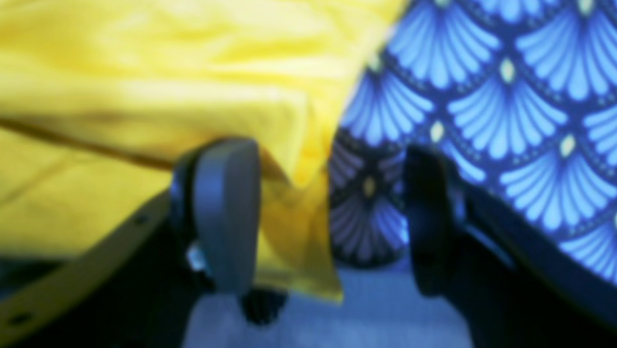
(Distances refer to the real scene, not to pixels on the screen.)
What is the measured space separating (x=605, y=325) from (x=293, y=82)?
0.312 ft

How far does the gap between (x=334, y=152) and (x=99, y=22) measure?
0.282ft

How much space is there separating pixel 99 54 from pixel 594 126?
154 millimetres

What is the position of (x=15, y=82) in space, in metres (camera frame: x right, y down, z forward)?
(-0.085, -0.026, 0.112)

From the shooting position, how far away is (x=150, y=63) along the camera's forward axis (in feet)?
0.388

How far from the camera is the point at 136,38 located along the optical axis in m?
0.122

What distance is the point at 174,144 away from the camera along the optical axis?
0.112 meters

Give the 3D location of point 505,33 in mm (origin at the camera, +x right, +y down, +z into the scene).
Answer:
(57, -41, 105)

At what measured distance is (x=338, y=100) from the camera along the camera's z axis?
0.380ft

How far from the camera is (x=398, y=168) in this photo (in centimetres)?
11.6

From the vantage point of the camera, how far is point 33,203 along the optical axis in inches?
4.76

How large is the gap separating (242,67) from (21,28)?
67 millimetres

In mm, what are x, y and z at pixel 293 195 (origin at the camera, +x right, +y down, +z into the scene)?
(-4, 7, 110)

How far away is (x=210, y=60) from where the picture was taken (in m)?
0.117

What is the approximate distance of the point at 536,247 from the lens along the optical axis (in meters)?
0.066

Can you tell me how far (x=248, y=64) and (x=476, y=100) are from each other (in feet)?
0.231

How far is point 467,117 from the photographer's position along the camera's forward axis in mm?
110
